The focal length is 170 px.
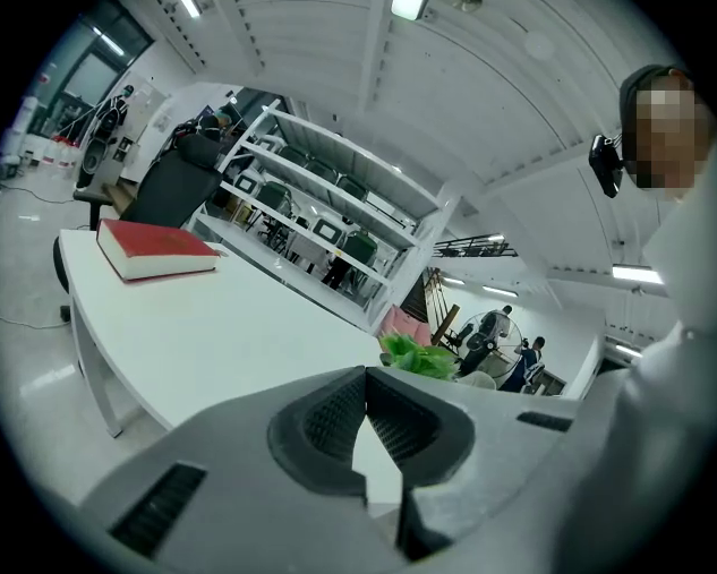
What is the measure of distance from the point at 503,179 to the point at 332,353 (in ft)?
8.069

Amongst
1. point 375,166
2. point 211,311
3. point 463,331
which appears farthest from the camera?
point 463,331

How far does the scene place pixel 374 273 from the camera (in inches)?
52.71

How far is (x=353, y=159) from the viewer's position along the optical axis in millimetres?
1333

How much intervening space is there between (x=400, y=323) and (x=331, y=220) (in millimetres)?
1229

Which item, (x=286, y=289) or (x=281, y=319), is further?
(x=286, y=289)

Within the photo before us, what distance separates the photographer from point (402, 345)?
265 millimetres

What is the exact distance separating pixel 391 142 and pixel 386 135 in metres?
0.111

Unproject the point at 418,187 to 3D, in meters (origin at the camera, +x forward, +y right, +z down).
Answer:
(1.260, 0.500, -0.836)

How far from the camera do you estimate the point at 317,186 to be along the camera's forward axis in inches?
53.54

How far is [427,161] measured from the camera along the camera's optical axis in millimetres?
1872

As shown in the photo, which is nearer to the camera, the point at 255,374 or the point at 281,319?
the point at 255,374

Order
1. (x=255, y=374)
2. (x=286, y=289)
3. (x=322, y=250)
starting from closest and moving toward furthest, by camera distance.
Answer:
(x=255, y=374) < (x=286, y=289) < (x=322, y=250)

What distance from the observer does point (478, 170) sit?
1603 millimetres

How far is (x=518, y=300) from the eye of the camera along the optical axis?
131.64 inches

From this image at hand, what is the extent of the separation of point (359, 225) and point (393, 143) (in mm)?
1337

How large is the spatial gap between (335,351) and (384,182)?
1608 mm

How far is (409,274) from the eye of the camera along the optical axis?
1.767 m

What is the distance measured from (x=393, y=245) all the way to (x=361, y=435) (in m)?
1.793

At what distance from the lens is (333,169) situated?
4.237 ft

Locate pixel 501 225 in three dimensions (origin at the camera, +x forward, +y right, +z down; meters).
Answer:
(1.929, 2.038, -0.874)

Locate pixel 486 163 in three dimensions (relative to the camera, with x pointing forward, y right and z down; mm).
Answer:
(1434, 1490, -1444)
